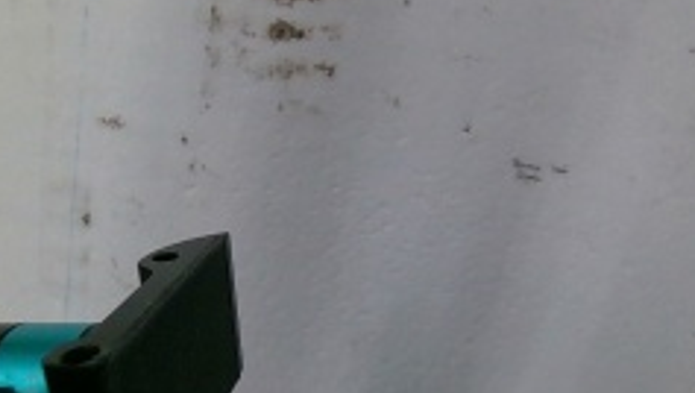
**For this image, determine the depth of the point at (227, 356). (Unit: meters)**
0.111 m

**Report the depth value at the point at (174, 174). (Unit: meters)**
0.204 m

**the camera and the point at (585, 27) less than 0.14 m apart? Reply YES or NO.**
NO

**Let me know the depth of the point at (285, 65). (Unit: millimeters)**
194 mm

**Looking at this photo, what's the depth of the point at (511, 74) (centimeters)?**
18.2 cm

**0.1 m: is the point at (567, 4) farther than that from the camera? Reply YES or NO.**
YES

